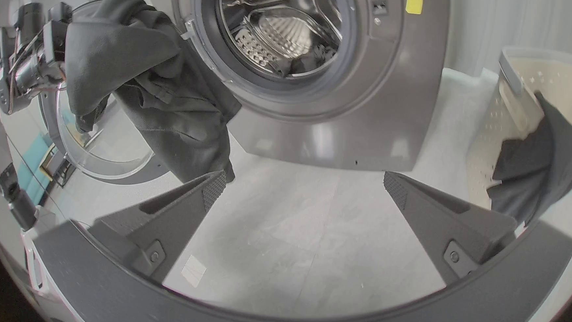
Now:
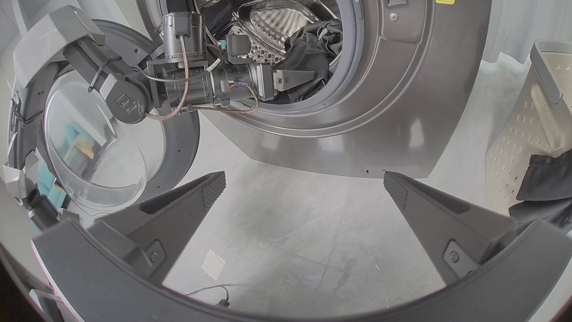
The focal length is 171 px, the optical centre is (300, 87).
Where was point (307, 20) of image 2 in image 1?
[310, 29]
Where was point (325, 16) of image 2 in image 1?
[326, 25]
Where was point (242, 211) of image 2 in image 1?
[234, 201]
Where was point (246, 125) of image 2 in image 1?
[250, 114]
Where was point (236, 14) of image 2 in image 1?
[246, 18]
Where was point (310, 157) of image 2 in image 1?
[304, 149]
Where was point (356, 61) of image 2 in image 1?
[350, 54]
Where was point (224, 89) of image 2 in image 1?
moved
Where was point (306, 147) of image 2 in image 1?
[302, 137]
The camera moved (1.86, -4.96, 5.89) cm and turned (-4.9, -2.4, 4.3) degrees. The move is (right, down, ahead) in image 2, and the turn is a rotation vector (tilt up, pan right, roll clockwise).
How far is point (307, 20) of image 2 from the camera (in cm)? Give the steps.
Match in image 1: (310, 29)
Lens distortion: small
With the camera's turn undone = (310, 29) rotated by (4.9, 2.4, -4.3) degrees = (313, 11)
Parallax in y = 11 − 20 = -9 px, too small to triangulate
Estimated depth ≈ 48.1 cm
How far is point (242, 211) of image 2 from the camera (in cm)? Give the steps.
Match in image 1: (234, 201)
Lens distortion: too large to triangulate
Estimated depth ≈ 44.7 cm
